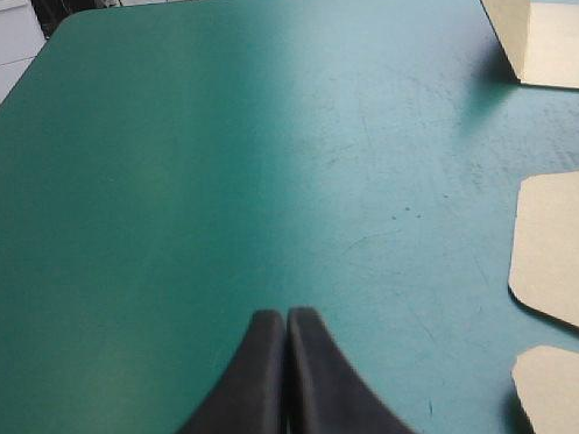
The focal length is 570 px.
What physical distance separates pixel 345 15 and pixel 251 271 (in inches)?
15.38

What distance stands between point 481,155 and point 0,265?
355mm

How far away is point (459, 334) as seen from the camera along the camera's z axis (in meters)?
0.32

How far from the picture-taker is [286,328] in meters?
0.11

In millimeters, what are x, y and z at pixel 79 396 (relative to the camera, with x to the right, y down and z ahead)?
(-113, 97, 315)

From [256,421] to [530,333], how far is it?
11.04 inches

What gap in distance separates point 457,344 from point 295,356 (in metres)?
0.24

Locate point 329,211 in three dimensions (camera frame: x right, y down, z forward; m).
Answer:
(0.028, -0.004, 0.408)

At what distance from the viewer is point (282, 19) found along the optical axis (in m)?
0.66

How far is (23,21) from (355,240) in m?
1.32

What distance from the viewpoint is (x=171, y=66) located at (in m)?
0.59

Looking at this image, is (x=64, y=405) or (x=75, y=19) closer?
(x=64, y=405)

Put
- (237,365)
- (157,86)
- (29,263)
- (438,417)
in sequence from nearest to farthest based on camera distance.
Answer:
(237,365) < (438,417) < (29,263) < (157,86)

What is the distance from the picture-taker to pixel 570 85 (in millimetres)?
498

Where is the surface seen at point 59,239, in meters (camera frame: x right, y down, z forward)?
(-0.163, 0.016, 0.410)

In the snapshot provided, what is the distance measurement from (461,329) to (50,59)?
1.724 feet

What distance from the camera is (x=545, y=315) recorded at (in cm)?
32.8

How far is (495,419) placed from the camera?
0.29 m

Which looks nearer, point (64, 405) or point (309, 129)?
point (64, 405)

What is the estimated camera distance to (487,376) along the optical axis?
0.30m

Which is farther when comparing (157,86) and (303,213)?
(157,86)

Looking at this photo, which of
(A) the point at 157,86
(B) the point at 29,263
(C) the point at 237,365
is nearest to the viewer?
(C) the point at 237,365

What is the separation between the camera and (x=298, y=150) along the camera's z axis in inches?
18.27
